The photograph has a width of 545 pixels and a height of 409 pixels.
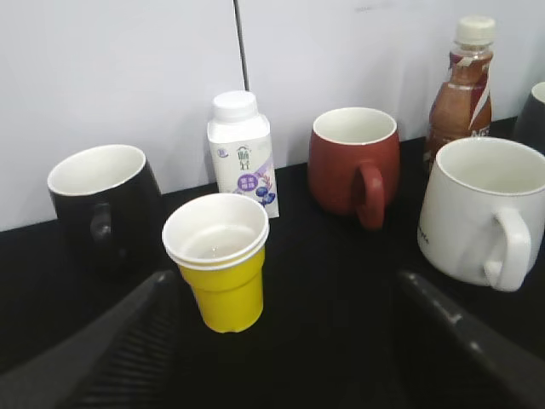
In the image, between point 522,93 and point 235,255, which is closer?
point 235,255

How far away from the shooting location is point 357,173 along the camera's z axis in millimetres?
363

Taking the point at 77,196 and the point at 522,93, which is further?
the point at 522,93

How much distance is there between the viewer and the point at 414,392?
9.1 centimetres

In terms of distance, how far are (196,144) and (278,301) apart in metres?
0.198

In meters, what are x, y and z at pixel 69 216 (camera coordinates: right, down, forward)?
(-0.158, 0.020, 0.327)

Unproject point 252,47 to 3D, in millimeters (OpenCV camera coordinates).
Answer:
(-19, -137, 402)

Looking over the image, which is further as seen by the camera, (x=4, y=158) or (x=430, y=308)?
(x=4, y=158)

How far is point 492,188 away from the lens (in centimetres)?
33.9

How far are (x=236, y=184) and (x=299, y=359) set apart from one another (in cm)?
16.0

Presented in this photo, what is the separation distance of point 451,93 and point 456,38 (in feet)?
0.156

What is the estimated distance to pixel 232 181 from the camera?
0.374 m

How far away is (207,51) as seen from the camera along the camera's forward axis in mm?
391

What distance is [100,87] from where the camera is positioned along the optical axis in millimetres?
382

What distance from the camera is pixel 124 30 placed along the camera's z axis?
0.362 meters

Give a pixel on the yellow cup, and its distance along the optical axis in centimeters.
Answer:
(220, 271), 25.7 centimeters

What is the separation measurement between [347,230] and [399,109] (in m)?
0.199

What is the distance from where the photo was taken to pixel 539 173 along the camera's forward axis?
0.300m
